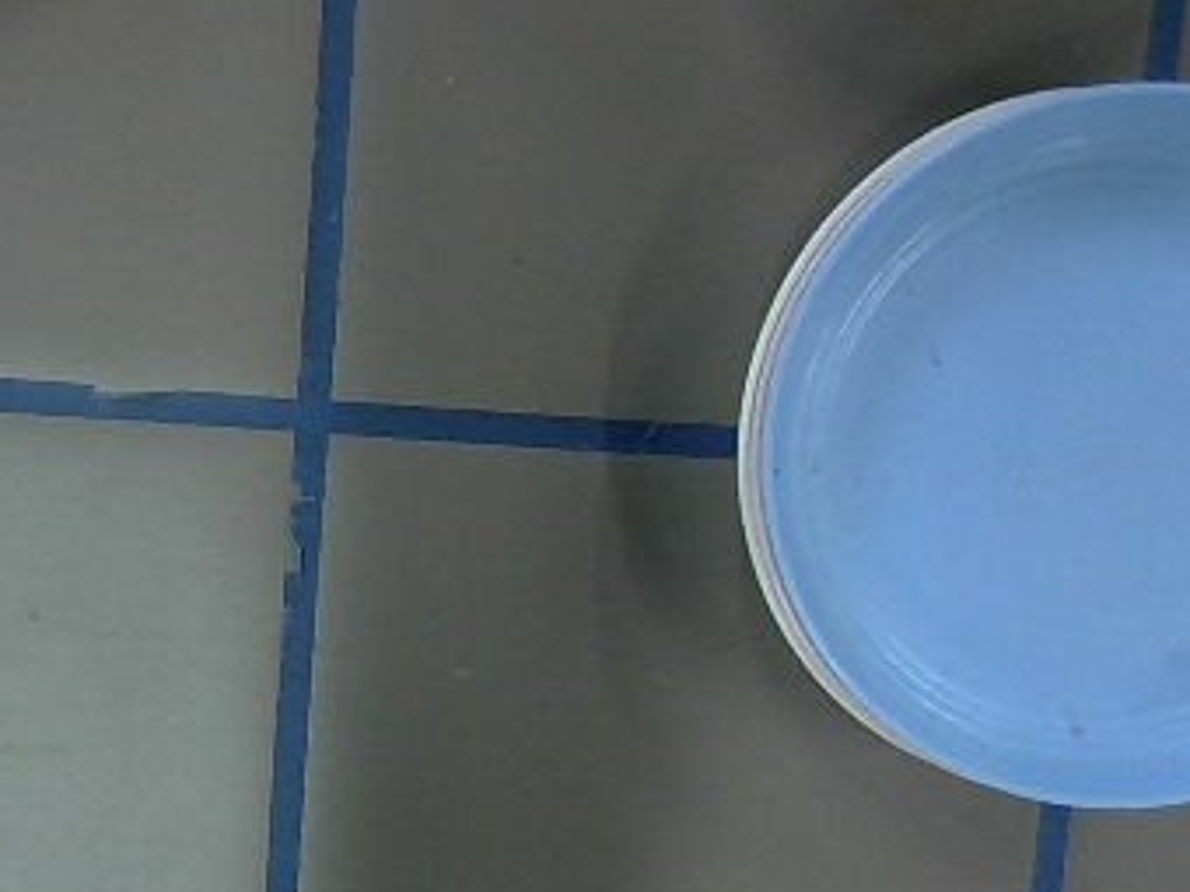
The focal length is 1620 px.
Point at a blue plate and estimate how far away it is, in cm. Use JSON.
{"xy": [1121, 393], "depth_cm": 48.3}
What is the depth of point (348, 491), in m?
0.481
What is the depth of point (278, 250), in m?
0.469
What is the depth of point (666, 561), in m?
0.490
